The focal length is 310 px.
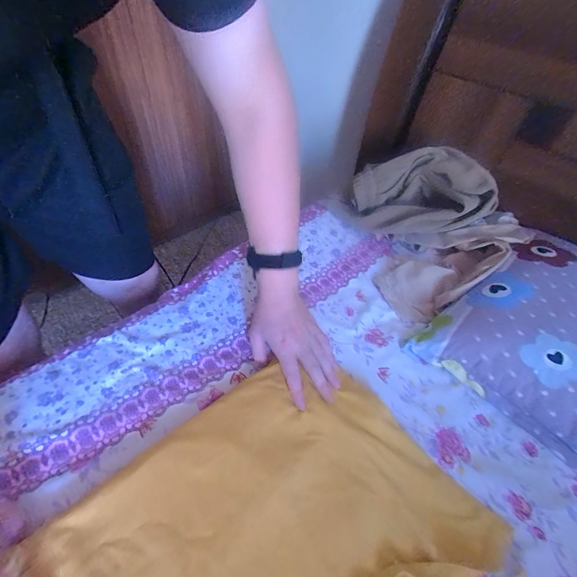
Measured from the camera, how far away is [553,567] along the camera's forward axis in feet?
1.055

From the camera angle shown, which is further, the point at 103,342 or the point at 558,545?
the point at 103,342

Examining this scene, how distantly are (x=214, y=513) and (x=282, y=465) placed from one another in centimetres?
8.4

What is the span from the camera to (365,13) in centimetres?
97.4

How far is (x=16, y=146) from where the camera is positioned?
1.150 ft

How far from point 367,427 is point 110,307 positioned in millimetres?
542

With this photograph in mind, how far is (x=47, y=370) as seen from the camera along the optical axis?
455mm

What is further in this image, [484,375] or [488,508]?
[484,375]

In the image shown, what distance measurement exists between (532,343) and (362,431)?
10.54 inches

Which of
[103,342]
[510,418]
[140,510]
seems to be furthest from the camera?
[103,342]

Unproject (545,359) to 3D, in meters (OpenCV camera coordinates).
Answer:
(0.345, 0.095, 0.412)

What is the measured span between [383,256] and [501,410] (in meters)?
0.335

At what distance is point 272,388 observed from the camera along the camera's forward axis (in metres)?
0.416

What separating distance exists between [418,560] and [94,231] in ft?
2.272

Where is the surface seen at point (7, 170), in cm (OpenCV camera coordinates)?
(-33.6, -14.1, 36.7)

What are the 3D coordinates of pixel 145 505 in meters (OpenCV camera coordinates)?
(-0.147, 0.223, 0.316)

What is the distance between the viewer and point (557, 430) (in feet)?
1.300

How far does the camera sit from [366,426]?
38.8 centimetres

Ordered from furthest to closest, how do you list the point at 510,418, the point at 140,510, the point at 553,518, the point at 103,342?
the point at 103,342, the point at 510,418, the point at 553,518, the point at 140,510

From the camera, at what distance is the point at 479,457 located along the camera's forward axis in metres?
0.402

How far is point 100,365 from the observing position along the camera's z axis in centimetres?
46.0

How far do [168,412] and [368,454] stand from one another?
26.3 cm
